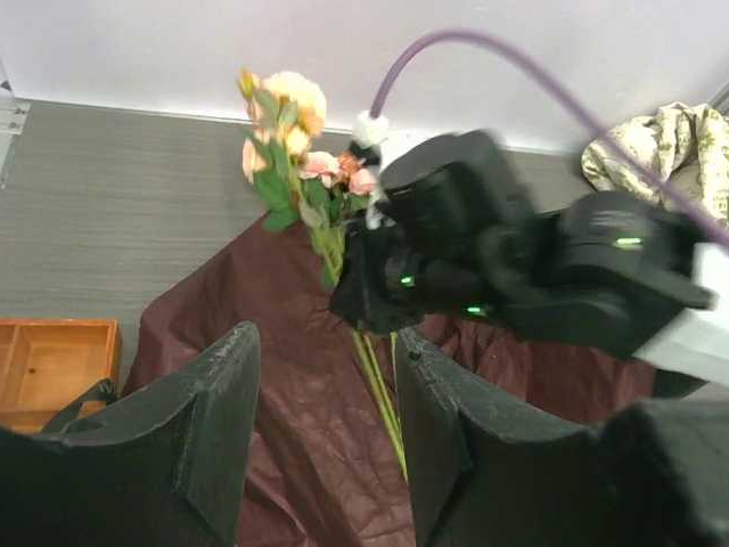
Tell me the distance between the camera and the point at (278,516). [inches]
15.4

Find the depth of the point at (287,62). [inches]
27.6

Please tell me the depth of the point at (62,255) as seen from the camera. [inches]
21.4

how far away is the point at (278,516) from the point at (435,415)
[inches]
14.1

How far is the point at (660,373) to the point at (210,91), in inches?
26.2

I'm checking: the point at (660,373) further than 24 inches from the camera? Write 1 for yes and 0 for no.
0

